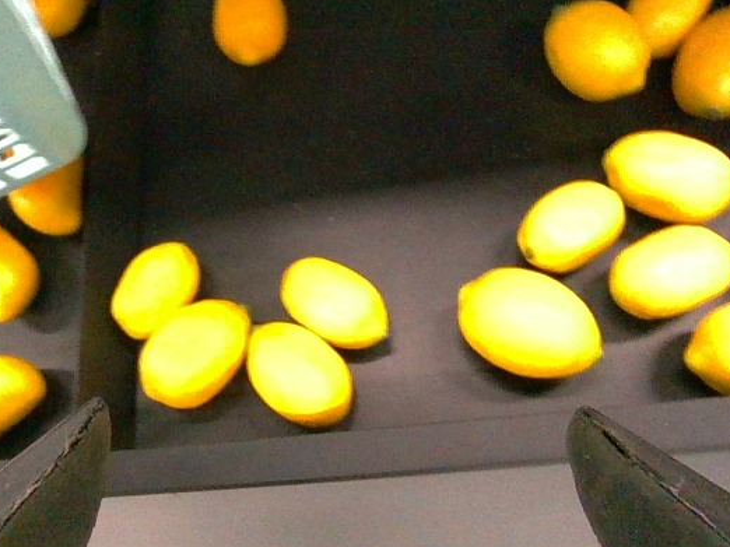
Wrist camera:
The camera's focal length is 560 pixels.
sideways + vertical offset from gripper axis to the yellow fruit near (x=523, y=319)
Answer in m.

To center the yellow fruit near (x=523, y=319) on the tool axis, the gripper moves 0.135 m to the right and 0.115 m down.

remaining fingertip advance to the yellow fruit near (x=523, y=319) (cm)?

For the fingertips to be even with the yellow fruit near (x=523, y=319), the arm must advance 21.6 cm.

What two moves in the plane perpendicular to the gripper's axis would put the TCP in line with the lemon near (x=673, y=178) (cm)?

Aligning the claw with the lemon near (x=673, y=178) in the gripper's own frame takes 24.6 cm to the right and 4.6 cm down.

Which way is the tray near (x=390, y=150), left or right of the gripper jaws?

Relative to the end effector, the tray near (x=390, y=150) falls on the right.

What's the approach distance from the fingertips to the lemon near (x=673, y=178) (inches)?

Only counting the approach direction, the lemon near (x=673, y=178) is forward of the fingertip plane by 11.2 in.

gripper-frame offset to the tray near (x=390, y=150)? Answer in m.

In the end effector's own frame, reaching the tray near (x=390, y=150) takes a move of 0.074 m to the right, 0.059 m down and 0.396 m forward.

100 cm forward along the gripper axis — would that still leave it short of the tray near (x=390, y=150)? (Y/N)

N

